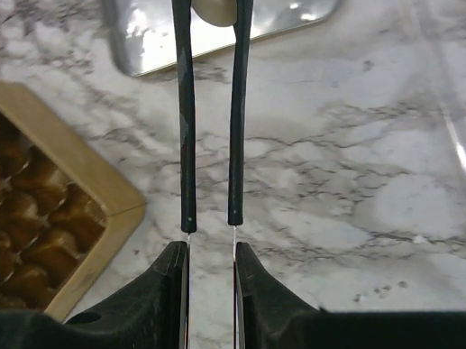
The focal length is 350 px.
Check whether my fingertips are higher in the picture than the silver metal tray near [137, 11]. nope
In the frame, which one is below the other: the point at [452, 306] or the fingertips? the point at [452, 306]
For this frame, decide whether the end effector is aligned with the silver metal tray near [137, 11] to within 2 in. nope
